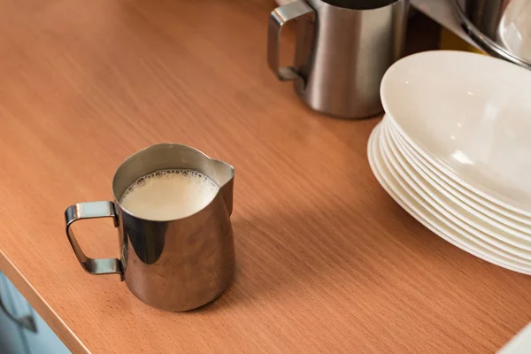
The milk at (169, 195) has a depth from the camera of 66.2 cm.
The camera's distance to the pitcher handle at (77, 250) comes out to 65.6 cm.
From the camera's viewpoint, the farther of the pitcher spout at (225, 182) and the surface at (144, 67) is the surface at (144, 67).
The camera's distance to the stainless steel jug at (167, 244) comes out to 62.6 cm.
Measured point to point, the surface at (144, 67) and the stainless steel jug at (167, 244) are 28.1 cm apart.
